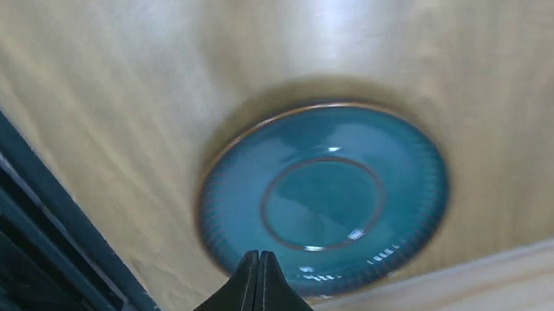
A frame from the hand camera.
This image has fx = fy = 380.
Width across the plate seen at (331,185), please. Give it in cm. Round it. Roughly 14 centimeters.
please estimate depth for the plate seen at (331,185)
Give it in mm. Roughly 206 millimeters.
